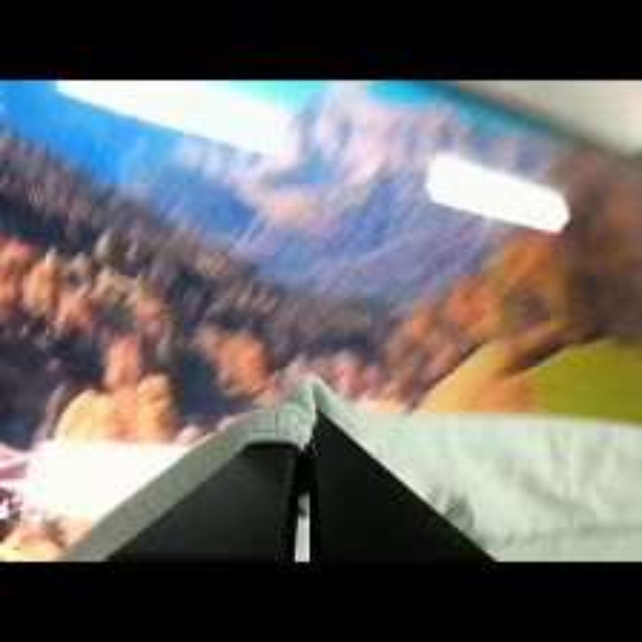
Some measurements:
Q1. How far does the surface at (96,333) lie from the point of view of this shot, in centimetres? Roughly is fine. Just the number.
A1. 54

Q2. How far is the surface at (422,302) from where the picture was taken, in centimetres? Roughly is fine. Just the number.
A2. 73

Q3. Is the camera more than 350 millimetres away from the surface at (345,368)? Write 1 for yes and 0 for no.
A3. 1

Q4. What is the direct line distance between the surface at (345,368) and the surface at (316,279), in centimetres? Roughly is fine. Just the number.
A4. 9

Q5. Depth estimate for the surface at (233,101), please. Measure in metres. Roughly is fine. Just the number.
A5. 0.70

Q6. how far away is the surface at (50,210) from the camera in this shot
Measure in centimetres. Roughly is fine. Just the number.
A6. 55

